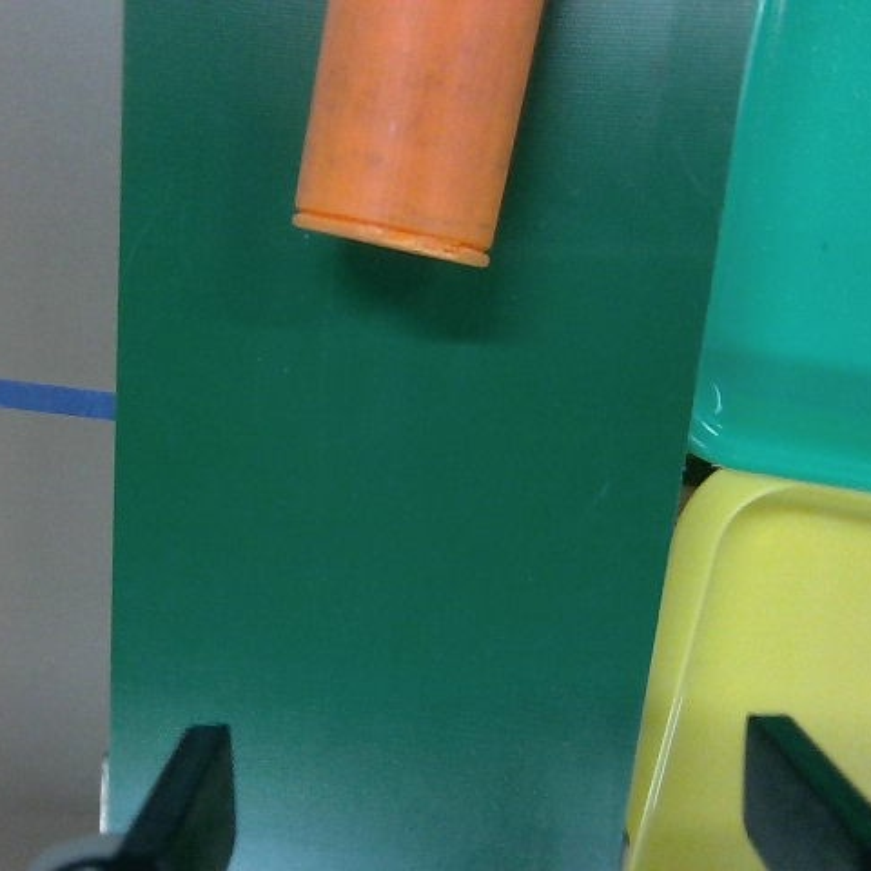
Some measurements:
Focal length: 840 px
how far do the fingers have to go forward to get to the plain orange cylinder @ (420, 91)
Close to 2.5 centimeters.
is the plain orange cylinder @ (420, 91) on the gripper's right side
nope
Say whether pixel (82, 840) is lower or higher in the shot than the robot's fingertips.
Pixel (82, 840) is lower in the shot.
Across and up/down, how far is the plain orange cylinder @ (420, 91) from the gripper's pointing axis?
It's 1.2 centimeters to the left and 12.5 centimeters up in the gripper's frame.
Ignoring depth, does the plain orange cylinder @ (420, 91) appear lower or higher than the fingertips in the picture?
The plain orange cylinder @ (420, 91) is higher in the picture.
